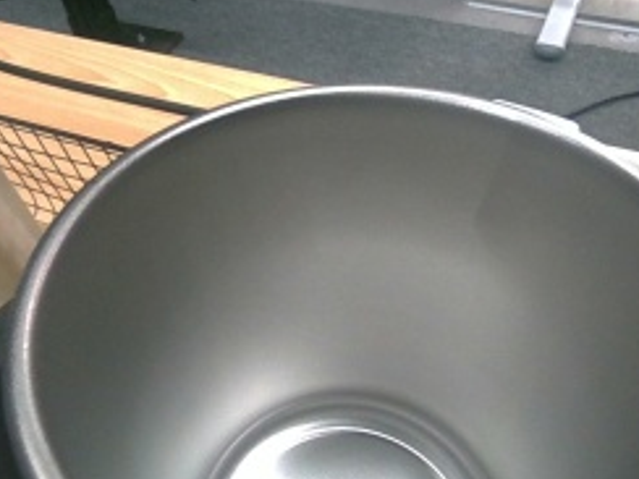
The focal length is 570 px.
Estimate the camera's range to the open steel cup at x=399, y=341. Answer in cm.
11.4 centimetres
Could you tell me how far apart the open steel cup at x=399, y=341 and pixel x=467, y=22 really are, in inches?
63.9 inches
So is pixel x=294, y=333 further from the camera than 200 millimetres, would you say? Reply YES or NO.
NO
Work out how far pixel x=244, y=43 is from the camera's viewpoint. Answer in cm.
157.3 centimetres
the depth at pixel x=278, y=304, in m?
0.110 metres
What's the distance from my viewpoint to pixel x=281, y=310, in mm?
111 millimetres
